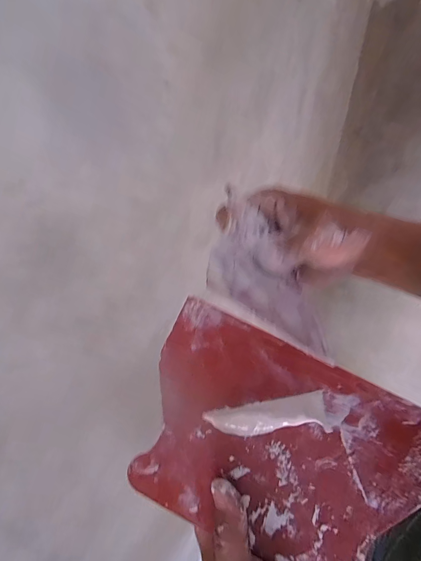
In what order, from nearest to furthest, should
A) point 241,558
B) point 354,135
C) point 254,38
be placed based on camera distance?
point 241,558, point 254,38, point 354,135

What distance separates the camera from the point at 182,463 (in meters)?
0.218

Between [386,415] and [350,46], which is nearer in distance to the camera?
[386,415]

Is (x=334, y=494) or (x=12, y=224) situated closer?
(x=334, y=494)

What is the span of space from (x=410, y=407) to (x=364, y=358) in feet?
3.341

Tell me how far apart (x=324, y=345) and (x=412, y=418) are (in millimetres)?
81

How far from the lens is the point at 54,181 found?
0.850 feet

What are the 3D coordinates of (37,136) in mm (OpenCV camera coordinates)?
(-125, -103, 238)

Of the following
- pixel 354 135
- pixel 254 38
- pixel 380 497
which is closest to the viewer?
pixel 380 497

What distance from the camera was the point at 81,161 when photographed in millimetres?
273

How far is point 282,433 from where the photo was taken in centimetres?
21.8

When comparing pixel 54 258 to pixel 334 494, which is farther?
pixel 54 258

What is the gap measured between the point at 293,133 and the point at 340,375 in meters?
0.605

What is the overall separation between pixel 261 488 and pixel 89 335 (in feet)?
0.738

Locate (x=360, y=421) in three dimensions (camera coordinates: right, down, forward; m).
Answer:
(0.107, 0.101, 0.219)

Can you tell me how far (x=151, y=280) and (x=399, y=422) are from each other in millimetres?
298

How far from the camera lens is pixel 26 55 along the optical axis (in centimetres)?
21.5

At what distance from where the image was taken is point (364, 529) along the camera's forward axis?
0.205 meters

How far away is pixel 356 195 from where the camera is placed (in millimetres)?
1009

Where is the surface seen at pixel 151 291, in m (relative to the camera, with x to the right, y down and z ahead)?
(-0.078, 0.016, 0.416)

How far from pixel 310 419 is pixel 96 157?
0.275 meters

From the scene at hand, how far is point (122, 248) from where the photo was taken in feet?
1.125

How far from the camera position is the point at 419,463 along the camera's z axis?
0.214 m
